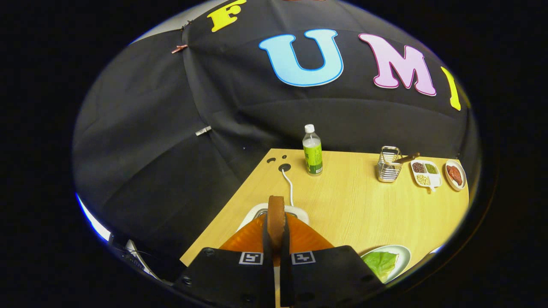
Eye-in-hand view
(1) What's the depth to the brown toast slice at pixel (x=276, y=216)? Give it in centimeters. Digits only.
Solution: 11.6
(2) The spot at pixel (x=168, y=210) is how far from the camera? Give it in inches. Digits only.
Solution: 20.7
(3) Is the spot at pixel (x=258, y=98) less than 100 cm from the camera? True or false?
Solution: True
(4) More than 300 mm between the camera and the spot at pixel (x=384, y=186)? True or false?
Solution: True
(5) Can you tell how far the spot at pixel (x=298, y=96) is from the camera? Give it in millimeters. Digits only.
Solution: 535
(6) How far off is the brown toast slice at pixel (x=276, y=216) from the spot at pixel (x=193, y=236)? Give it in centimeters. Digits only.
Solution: 87.6
